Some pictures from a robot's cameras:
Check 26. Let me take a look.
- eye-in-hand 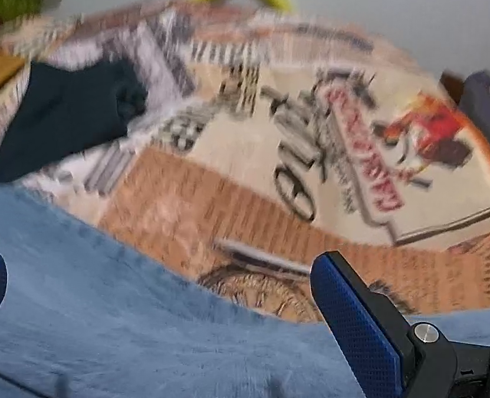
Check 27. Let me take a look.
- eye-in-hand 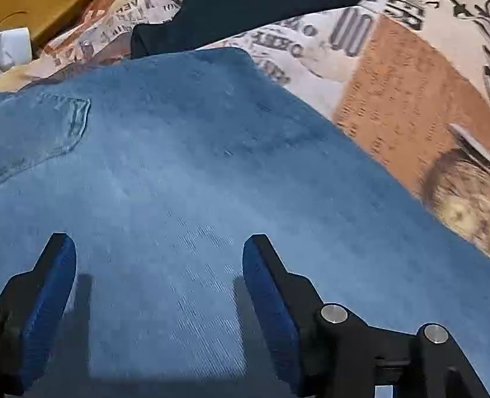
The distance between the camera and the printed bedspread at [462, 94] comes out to 11.7 inches.
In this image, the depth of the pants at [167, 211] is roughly 6.7 inches.
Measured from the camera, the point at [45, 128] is 8.0 inches away.
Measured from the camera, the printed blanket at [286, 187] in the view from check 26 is 14.8 inches away.
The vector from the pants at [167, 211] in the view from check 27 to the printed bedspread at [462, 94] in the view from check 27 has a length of 11.7 inches.
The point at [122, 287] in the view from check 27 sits 5.6 inches from the camera.
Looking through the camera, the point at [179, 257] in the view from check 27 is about 6.1 inches away.
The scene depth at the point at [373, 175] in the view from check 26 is 17.4 inches.
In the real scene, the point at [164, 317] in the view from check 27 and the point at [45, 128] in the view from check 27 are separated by 5.8 inches, point to point.
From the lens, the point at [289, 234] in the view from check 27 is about 7.0 inches away.
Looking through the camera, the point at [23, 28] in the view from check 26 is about 33.5 inches away.
